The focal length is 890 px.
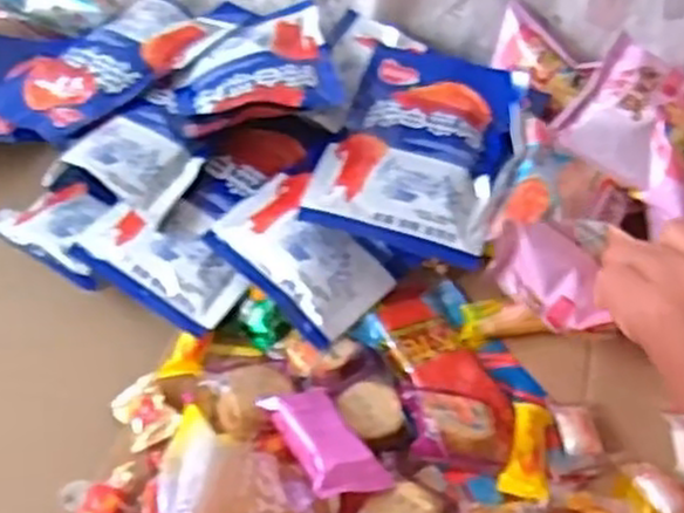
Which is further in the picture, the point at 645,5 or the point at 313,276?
the point at 645,5

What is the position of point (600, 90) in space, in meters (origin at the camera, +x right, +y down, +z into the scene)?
(0.176, -0.113, 0.589)

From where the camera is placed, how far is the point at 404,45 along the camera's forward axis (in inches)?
26.71

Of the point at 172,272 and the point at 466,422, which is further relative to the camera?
the point at 172,272

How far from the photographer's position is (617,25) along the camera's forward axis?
0.642 meters

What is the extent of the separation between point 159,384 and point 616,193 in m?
0.321

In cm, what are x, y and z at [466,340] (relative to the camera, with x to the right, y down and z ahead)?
(8.1, 5.4, 57.0)

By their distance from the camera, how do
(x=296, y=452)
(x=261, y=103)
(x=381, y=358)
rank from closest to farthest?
(x=296, y=452) < (x=381, y=358) < (x=261, y=103)

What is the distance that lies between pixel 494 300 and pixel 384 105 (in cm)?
16.0

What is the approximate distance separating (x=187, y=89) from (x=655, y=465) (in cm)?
40.3

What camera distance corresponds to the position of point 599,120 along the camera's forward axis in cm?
56.2

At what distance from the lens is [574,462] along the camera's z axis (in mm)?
503

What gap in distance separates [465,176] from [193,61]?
22.5 centimetres

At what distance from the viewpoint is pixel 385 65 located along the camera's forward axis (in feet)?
2.144

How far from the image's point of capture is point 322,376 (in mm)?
545

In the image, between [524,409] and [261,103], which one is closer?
[524,409]

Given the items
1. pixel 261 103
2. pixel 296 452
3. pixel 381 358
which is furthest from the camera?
pixel 261 103

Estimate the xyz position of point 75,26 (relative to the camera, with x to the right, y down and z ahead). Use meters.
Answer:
(-0.211, -0.184, 0.718)

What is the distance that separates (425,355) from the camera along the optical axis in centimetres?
54.7

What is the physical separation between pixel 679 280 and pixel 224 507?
9.58 inches

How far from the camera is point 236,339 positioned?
0.577 metres

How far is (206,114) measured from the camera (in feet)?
1.985

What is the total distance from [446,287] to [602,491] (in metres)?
0.168
